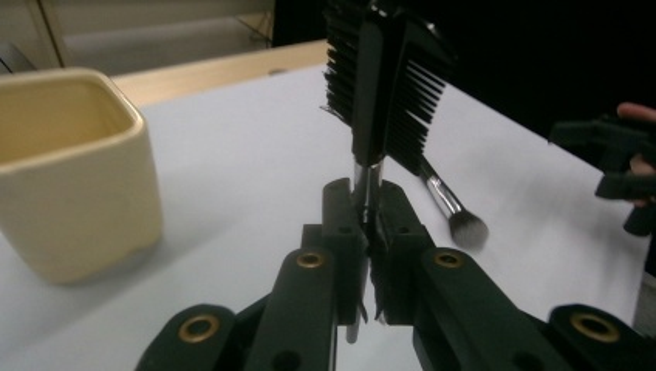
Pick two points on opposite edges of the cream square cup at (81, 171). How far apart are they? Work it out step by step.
True size: about 13.7 cm
Edges: (81, 68), (81, 279)
Apparent size = 279 - 68 = 211 px
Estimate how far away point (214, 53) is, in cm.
180.4
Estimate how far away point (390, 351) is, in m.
0.243
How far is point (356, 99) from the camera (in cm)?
7.6
